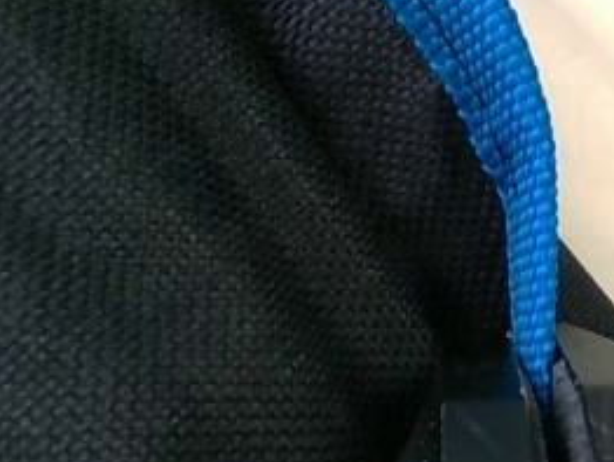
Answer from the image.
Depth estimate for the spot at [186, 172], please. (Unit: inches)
~3.6 inches.
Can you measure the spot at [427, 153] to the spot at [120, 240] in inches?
~1.3 inches.
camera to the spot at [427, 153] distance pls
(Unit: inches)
~3.8 inches.
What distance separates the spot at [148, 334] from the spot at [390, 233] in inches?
~1.1 inches.
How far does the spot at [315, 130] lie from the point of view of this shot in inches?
~3.9 inches.
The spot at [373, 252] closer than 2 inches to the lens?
Nope.
